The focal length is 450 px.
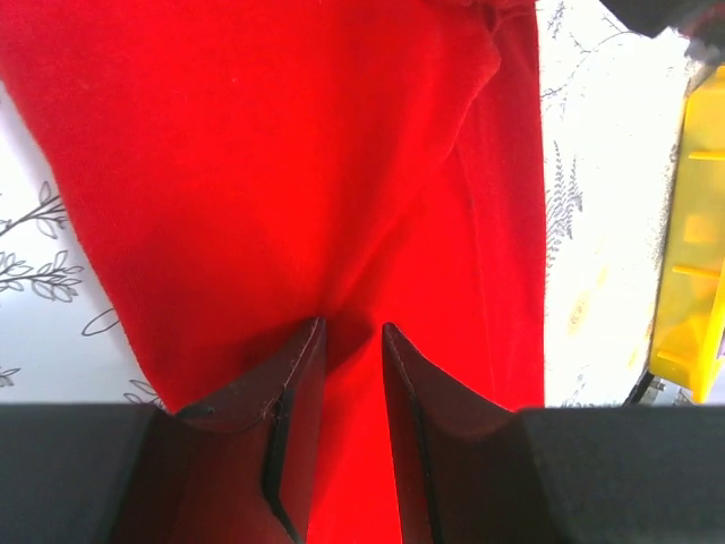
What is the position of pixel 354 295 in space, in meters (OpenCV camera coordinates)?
(0.000, 0.007, 0.157)

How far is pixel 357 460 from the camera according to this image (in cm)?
17.1

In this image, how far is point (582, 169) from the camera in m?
0.27

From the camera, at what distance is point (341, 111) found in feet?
0.45

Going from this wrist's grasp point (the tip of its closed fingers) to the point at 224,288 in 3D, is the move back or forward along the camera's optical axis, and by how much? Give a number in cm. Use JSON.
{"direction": "back", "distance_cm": 2.5}

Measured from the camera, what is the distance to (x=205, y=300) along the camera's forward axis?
0.12 metres

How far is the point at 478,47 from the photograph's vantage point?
0.17 metres

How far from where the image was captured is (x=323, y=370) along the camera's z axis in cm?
13.5

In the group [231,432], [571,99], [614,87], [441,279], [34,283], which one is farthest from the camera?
[614,87]

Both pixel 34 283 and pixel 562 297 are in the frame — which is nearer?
pixel 34 283

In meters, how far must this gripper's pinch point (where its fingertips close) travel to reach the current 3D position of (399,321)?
0.03

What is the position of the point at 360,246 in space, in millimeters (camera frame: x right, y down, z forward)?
(2, -10, 153)

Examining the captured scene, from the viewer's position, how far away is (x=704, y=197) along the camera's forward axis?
397 millimetres

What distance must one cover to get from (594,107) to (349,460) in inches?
9.38

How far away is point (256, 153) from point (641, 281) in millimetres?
436

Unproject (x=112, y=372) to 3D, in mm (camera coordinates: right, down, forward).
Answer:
(-61, 24, 111)

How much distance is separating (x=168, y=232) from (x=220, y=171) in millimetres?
21

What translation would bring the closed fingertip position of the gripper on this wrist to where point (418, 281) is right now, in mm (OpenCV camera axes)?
(27, -16, 27)

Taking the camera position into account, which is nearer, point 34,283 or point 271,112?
point 34,283

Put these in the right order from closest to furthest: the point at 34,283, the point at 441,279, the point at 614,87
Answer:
the point at 34,283 < the point at 441,279 < the point at 614,87

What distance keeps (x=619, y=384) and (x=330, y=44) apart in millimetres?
493

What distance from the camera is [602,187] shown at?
0.974 feet

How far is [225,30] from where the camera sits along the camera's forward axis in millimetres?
107

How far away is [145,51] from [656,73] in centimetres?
34.9

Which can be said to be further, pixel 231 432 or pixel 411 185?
pixel 411 185

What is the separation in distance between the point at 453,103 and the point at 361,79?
43 mm

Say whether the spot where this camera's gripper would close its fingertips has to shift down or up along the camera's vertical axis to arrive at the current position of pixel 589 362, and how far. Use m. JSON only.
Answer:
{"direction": "down", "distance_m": 0.057}
